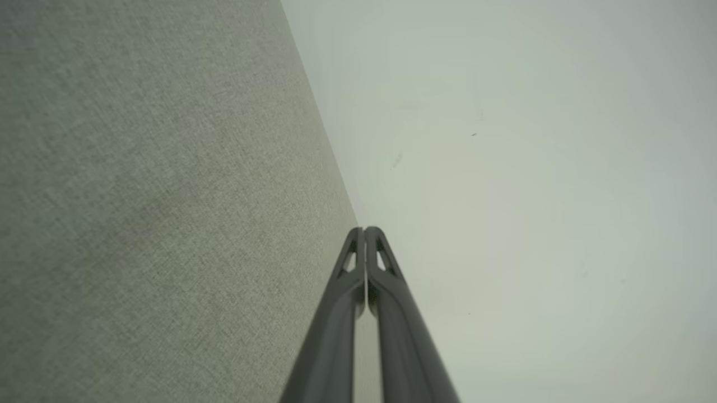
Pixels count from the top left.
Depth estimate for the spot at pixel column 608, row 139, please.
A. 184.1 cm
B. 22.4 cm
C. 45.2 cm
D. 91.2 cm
C
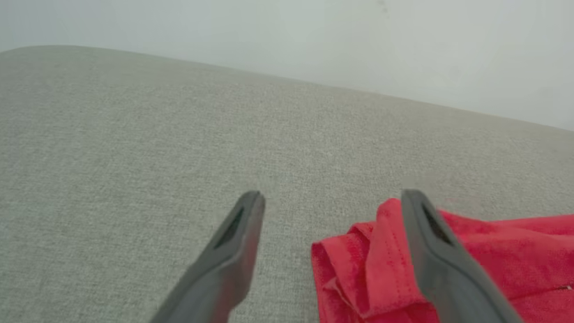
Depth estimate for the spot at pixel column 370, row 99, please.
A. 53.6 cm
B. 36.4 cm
B
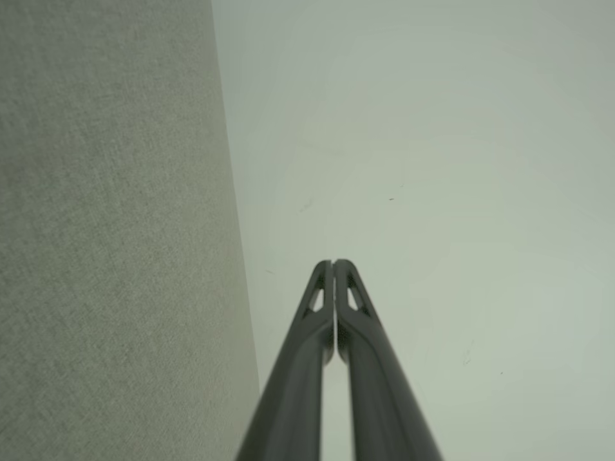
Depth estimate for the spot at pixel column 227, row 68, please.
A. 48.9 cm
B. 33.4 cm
A
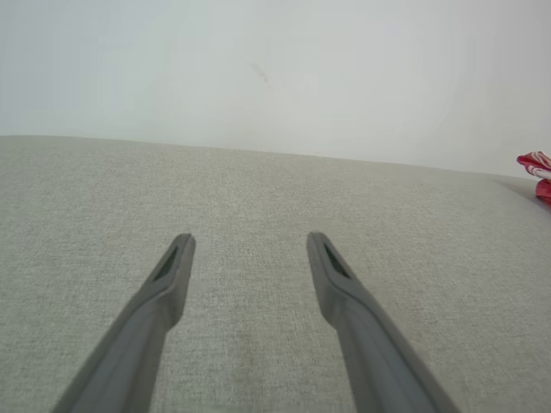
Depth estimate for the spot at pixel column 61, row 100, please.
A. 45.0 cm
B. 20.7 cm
A
